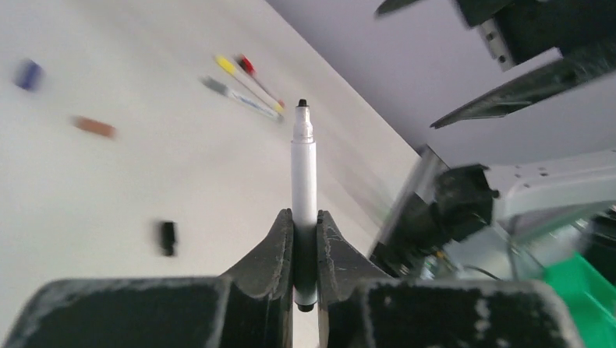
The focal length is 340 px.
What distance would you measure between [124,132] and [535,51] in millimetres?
390

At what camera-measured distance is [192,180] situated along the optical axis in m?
0.379

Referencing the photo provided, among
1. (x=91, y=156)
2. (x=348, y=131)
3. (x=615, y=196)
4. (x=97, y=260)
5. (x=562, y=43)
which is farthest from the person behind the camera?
(x=348, y=131)

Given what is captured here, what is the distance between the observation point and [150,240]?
0.316m

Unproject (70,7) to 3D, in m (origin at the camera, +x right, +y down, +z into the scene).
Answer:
(-0.301, -0.211, 0.426)

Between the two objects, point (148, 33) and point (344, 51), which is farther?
point (344, 51)

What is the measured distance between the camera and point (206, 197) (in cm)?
37.7

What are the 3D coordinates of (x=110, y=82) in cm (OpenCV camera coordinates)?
(-23.2, -10.7, 39.3)

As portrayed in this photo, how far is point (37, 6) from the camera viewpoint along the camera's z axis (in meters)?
0.398

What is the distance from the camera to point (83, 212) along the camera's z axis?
0.297 meters

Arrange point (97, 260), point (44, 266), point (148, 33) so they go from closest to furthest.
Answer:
point (44, 266) < point (97, 260) < point (148, 33)

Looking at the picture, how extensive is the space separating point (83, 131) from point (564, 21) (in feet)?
1.365

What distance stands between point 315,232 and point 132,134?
325 millimetres

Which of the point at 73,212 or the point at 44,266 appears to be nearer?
the point at 44,266

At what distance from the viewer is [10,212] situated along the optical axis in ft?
0.877

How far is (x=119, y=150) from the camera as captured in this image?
351mm

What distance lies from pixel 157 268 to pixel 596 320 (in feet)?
2.497

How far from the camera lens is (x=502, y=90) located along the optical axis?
0.707ft

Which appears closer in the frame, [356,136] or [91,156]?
[91,156]

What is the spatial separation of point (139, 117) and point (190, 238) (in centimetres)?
16.0

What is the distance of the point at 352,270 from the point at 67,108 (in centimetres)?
38.0

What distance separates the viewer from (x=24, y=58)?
351mm

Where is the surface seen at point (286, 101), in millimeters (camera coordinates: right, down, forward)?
(-36, -124, 575)
